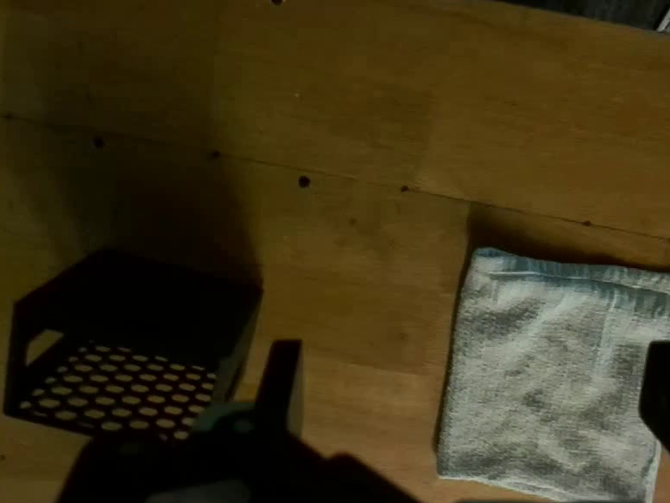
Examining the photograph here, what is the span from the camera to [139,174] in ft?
1.644

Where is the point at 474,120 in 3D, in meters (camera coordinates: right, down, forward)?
(0.104, -0.097, 0.473)

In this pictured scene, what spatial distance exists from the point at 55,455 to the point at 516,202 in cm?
46.1

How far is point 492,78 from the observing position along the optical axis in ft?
1.524

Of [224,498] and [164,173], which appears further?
[164,173]

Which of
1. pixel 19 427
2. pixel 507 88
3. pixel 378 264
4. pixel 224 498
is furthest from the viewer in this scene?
pixel 19 427

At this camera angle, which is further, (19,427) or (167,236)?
(19,427)

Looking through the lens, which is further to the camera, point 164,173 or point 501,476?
point 501,476

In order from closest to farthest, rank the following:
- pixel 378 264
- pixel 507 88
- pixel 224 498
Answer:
pixel 224 498 → pixel 507 88 → pixel 378 264

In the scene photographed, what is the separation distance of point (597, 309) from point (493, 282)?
8.6 cm

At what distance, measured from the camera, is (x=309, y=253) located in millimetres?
511

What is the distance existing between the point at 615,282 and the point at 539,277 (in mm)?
62

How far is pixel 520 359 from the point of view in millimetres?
520

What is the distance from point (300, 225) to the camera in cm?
50.4

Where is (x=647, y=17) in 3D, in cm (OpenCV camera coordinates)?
(64.5, -48.1, 130.9)

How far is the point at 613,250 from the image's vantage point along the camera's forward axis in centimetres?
49.3

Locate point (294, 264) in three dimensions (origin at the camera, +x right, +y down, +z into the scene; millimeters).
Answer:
(-32, 11, 514)

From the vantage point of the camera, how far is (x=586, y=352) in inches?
20.13

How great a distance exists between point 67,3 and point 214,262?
21.5cm

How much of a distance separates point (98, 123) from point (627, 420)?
0.486 metres

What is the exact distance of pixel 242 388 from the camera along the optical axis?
548 millimetres

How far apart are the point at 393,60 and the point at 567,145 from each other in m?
0.144

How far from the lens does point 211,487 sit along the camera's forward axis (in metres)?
0.110
